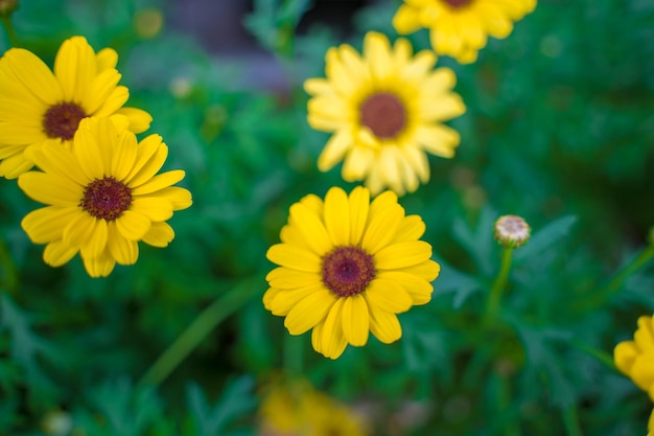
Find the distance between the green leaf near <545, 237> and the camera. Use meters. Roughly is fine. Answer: 0.27 m.
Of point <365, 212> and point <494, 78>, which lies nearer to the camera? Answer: Point <365, 212>.
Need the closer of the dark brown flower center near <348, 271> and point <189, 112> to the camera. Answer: The dark brown flower center near <348, 271>.
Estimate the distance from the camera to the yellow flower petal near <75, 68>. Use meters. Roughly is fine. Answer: 0.25 m.
